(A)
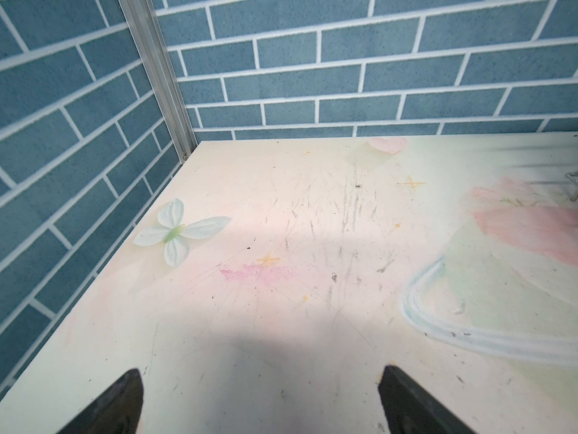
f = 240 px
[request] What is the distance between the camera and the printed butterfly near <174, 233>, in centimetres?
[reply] The range from the camera to the printed butterfly near <174, 233> is 28 cm.
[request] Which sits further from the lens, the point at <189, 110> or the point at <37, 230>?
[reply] Of the two, the point at <37, 230> and the point at <189, 110>, the farther is the point at <189, 110>.
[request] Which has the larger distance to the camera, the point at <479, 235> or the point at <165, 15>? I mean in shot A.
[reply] Between the point at <165, 15> and the point at <479, 235>, the one that lies farther from the camera is the point at <165, 15>.
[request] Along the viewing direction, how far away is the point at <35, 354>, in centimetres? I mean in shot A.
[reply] The point at <35, 354> appears at a camera distance of 23 cm.
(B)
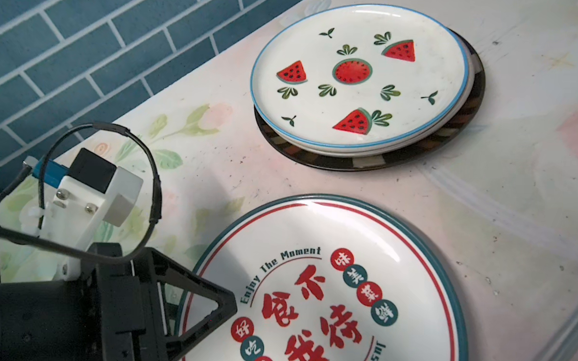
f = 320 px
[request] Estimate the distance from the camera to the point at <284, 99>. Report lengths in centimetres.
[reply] The estimated depth of the point at <284, 99> from the camera is 35 cm.
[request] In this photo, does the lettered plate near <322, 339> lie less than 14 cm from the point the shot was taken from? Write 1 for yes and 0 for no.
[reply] 0
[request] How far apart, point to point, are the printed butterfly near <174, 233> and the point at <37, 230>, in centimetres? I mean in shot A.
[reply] From the printed butterfly near <174, 233> to the point at <37, 230> it is 15 cm.
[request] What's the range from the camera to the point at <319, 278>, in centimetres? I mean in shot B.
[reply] The distance between the lens and the point at <319, 278> is 26 cm.
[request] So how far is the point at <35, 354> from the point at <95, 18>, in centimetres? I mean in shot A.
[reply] A straight line from the point at <35, 354> to the point at <95, 18> would be 40 cm long.
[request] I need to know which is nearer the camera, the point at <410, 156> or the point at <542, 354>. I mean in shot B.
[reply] Looking at the point at <410, 156> and the point at <542, 354>, what sits nearer the lens is the point at <542, 354>.
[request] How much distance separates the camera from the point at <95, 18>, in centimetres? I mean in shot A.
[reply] The point at <95, 18> has a depth from the camera of 32 cm.
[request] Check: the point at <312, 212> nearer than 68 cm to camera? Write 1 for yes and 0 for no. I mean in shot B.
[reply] 1
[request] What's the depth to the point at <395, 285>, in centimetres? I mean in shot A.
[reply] In camera coordinates, the point at <395, 285> has a depth of 21 cm.
